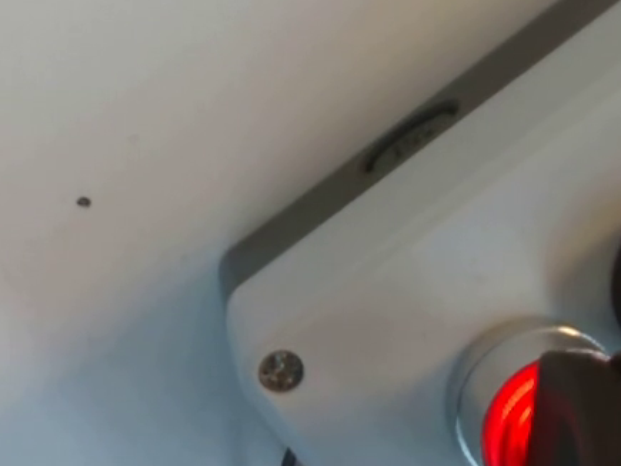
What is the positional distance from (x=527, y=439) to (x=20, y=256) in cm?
11.7

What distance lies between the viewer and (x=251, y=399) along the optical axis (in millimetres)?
131

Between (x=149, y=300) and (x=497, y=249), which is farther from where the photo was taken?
(x=149, y=300)

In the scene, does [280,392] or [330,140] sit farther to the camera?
[330,140]

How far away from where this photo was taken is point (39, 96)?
0.18 m

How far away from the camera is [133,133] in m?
0.19

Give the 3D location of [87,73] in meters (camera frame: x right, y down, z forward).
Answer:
(-0.047, -0.034, 0.182)

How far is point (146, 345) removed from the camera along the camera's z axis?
195mm

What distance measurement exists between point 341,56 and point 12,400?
0.11 meters

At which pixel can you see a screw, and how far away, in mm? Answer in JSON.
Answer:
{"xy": [280, 372], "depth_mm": 128}

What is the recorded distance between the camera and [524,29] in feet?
0.64

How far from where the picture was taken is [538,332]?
127 mm

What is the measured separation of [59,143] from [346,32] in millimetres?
66

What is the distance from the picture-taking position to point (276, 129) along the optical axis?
0.19 m

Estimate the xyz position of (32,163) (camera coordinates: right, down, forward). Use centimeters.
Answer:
(-6.0, -1.5, 18.4)

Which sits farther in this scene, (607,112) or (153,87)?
(153,87)

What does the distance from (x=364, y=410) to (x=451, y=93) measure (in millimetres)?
85

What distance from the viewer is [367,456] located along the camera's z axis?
0.437 ft
